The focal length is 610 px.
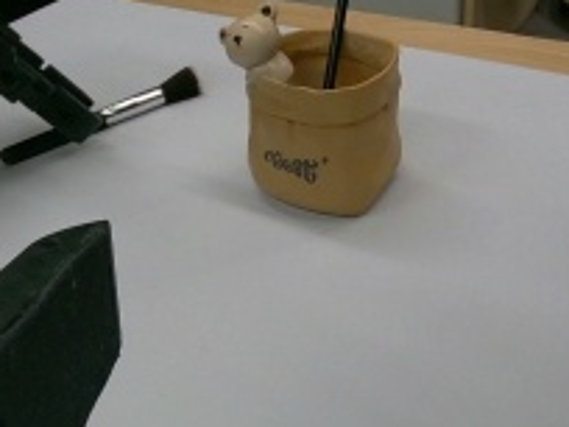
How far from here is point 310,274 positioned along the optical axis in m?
0.294

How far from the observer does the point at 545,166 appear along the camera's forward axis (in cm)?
33.6

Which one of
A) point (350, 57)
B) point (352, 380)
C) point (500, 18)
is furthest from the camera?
point (500, 18)

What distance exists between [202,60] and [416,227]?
0.272m

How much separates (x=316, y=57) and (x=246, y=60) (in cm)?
6.2

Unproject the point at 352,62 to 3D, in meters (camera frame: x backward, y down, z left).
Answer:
(-0.330, -0.082, -0.037)

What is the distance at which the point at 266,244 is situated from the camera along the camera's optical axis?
1.038ft

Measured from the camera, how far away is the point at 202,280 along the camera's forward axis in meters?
0.300

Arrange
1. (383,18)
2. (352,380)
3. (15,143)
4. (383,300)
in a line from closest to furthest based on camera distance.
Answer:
(352,380) → (383,300) → (15,143) → (383,18)

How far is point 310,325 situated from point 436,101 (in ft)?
0.675

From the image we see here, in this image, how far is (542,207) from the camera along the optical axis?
1.018 feet

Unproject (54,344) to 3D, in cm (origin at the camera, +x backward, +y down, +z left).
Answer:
(-7.6, 1.6, 2.9)

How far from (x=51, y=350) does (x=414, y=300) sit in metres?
0.217

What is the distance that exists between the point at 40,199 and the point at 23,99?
0.204 ft

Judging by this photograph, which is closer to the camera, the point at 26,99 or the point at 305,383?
the point at 305,383

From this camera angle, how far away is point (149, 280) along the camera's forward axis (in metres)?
0.305

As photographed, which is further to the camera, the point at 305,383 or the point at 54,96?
the point at 54,96

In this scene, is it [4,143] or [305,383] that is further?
[4,143]

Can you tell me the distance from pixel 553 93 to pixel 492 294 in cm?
19.0

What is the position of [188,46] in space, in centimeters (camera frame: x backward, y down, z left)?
(-53.1, -14.6, 8.4)

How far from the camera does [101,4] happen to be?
650mm

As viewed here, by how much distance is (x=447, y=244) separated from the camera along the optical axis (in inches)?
11.71

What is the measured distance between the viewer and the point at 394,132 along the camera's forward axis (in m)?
0.316
